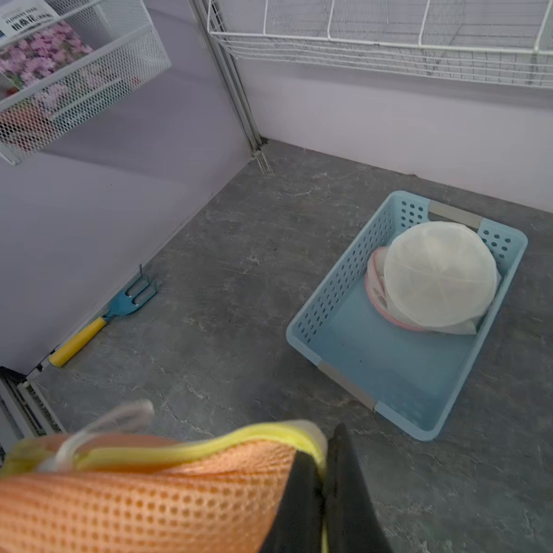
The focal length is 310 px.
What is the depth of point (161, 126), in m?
0.66
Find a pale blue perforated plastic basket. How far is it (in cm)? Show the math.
Location: (403, 369)
Endpoints: (355, 396), (451, 207)
Apparent span = √((451 − 355)² + (396 − 207)²) = 212 px
True span ≈ 29.9 cm
Distance from the camera = focal length × true span / apparent span = 310 × 29.9 / 212 = 43.7 cm
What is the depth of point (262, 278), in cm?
57.6
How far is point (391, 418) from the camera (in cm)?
33.3
